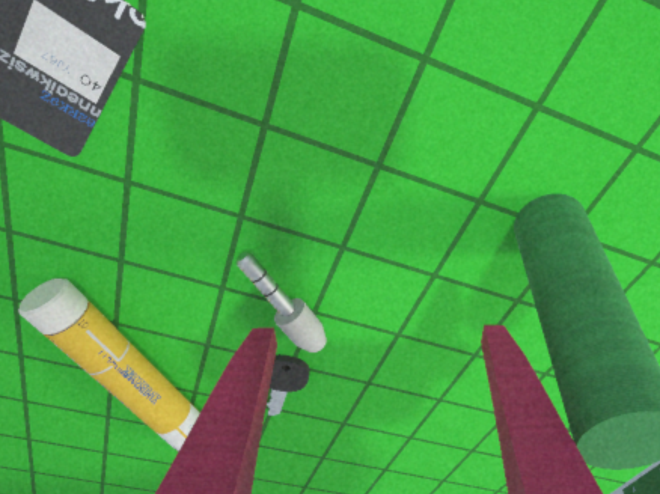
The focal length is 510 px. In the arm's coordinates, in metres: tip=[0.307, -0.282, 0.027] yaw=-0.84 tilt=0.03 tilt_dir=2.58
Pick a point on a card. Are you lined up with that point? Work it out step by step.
Card: pixel (32, 53)
Where the gripper would land: (383, 237)
Gap right in the image ≈ -0.093 m
Gap up in the image ≈ 0.062 m
Image right, in the arm's axes = (cos(yaw), sin(yaw)) = (cos(-0.84), sin(-0.84)) = (0.667, -0.745)
Image up, in the arm's axes = (-sin(yaw), cos(yaw)) = (0.745, 0.667)
Move = gap right × image right + gap up × image up = -0.093 × (0.667, -0.745) + 0.062 × (0.745, 0.667) = (-0.016, 0.111) m
Goal = tip + move = (0.307, -0.282) + (-0.016, 0.111) = (0.291, -0.171) m
Distance to move = √((-0.016)² + 0.111²) = 0.112 m
Lined up (within 0.02 m)? 0.112 ≥ 0.02, so no
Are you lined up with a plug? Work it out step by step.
Plug: pixel (288, 311)
Where the gripper would land: (383, 237)
Gap right in the image ≈ -0.035 m
Gap up in the image ≈ -0.027 m
Image right, in the arm's axes = (cos(yaw), sin(yaw)) = (cos(-0.84), sin(-0.84)) = (0.667, -0.745)
Image up, in the arm's axes = (-sin(yaw), cos(yaw)) = (0.745, 0.667)
Move = gap right × image right + gap up × image up = -0.035 × (0.667, -0.745) + (-0.027) × (0.745, 0.667) = (-0.043, 0.008) m
Goal = tip + move = (0.307, -0.282) + (-0.043, 0.008) = (0.264, -0.274) m
Distance to move = √((-0.043)² + 0.008²) = 0.044 m
Lined up (within 0.02 m)? 0.044 ≥ 0.02, so no
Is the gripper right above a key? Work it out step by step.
Key: pixel (287, 380)
Where the gripper would land: (383, 237)
Gap right in the image ≈ -0.043 m
Gap up in the image ≈ -0.078 m
Image right, in the arm's axes = (cos(yaw), sin(yaw)) = (cos(-0.84), sin(-0.84)) = (0.667, -0.745)
Image up, in the arm's axes = (-sin(yaw), cos(yaw)) = (0.745, 0.667)
Move = gap right × image right + gap up × image up = -0.043 × (0.667, -0.745) + (-0.078) × (0.745, 0.667) = (-0.087, -0.020) m
Goal = tip + move = (0.307, -0.282) + (-0.087, -0.020) = (0.220, -0.302) m
Distance to move = √((-0.087)² + (-0.020)²) = 0.089 m
Lined up (within 0.02 m)? 0.089 ≥ 0.02, so no
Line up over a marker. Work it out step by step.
Marker: pixel (109, 357)
Where the gripper would land: (383, 237)
Gap right in the image ≈ -0.105 m
Gap up in the image ≈ -0.048 m
Image right, in the arm's axes = (cos(yaw), sin(yaw)) = (cos(-0.84), sin(-0.84)) = (0.667, -0.745)
Image up, in the arm's axes = (-sin(yaw), cos(yaw)) = (0.745, 0.667)
Move = gap right × image right + gap up × image up = -0.105 × (0.667, -0.745) + (-0.048) × (0.745, 0.667) = (-0.106, 0.046) m
Goal = tip + move = (0.307, -0.282) + (-0.106, 0.046) = (0.201, -0.236) m
Distance to move = √((-0.106)² + 0.046²) = 0.116 m
Lined up before the move (within 0.02 m)? 0.116 ≥ 0.02, so no
